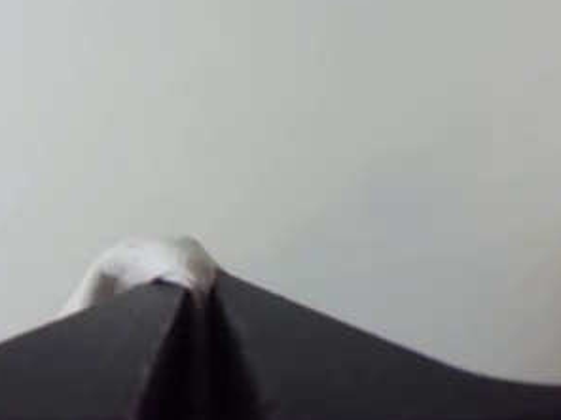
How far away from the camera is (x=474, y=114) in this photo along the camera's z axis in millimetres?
385

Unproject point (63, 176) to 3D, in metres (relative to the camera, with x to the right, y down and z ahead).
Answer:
(-0.146, -0.021, 0.422)

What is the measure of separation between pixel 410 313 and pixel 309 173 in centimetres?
12.9

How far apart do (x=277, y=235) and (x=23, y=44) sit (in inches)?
8.15

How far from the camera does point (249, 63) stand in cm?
37.9

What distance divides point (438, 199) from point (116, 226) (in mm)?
215

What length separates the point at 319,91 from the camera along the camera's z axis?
385 mm

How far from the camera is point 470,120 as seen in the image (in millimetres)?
386

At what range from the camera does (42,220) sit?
17.27 inches

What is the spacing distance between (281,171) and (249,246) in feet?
0.195

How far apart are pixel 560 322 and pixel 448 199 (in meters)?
0.142

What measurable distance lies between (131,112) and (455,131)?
20.2cm

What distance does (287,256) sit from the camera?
43.7cm

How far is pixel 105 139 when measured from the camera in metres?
0.408

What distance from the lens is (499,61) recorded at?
369 mm

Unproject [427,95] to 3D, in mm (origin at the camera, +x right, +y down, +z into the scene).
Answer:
(89, -67, 381)

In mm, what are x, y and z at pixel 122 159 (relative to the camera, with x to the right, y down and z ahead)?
(-102, -32, 414)

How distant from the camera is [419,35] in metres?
0.365
